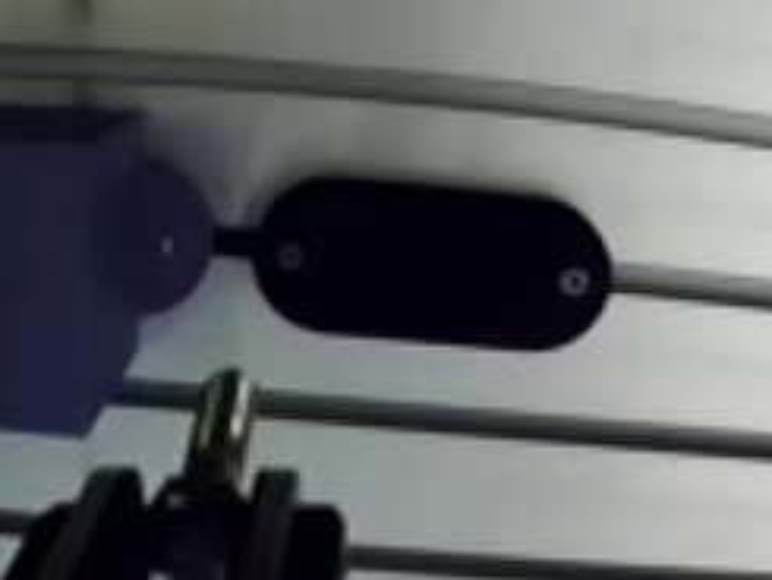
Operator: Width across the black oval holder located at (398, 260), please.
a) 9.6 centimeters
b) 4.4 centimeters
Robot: b
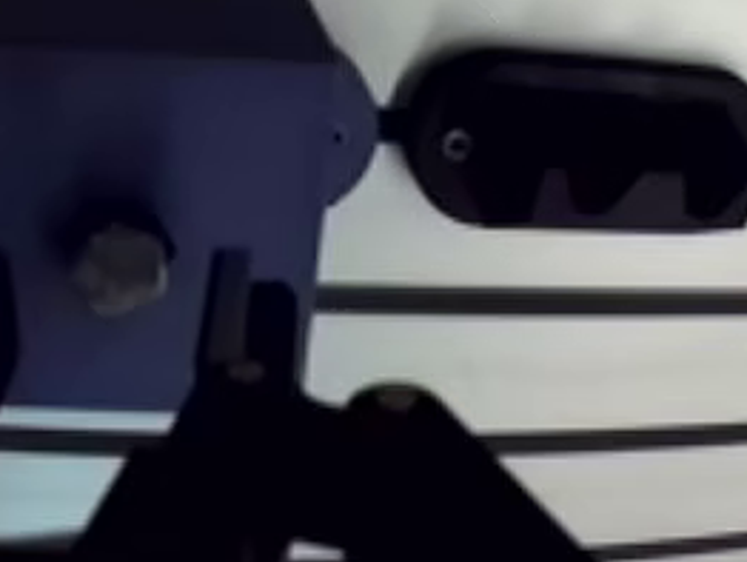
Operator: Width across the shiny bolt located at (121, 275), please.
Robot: 1.8 centimeters
